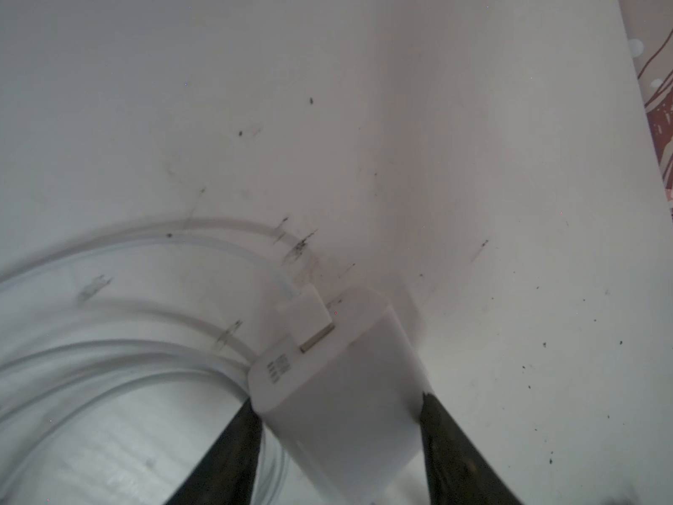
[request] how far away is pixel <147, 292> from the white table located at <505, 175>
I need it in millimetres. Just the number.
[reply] 156
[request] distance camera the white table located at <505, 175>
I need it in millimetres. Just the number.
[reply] 137
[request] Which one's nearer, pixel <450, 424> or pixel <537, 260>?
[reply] pixel <450, 424>
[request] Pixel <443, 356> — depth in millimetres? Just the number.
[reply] 136
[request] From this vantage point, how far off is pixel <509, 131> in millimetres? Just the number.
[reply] 134
